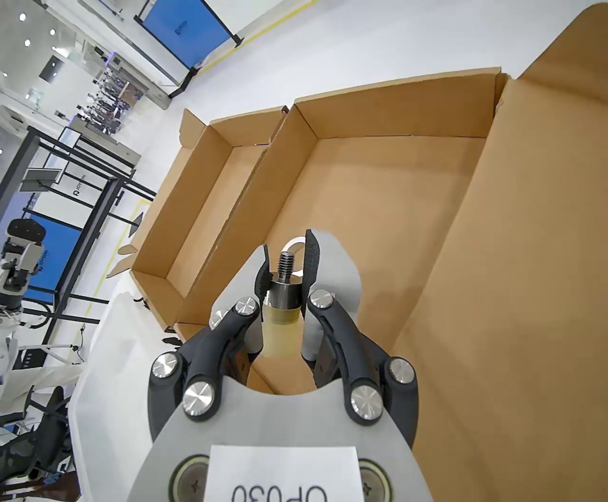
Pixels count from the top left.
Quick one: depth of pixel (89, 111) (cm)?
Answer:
approximately 357.8 cm
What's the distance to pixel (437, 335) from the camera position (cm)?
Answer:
approximately 12.9 cm
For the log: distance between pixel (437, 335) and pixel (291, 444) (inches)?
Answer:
approximately 4.3 in
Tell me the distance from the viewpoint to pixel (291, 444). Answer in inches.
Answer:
approximately 2.1 in
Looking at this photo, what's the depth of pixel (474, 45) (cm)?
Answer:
approximately 95.4 cm
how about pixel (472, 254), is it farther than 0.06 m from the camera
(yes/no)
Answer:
yes
